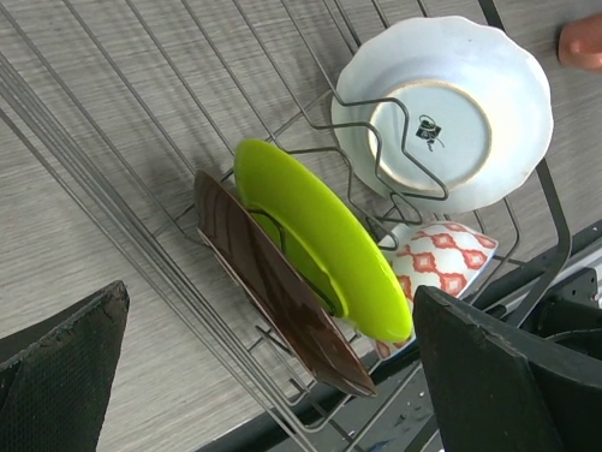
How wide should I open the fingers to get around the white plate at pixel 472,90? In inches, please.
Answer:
5.7 in.
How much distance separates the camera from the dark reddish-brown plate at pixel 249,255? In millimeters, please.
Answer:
223 mm.
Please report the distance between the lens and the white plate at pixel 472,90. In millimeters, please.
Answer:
286 mm.
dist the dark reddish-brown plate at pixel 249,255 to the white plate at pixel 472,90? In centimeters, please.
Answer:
17.5 cm.
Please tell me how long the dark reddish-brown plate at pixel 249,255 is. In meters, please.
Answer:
0.139 m.
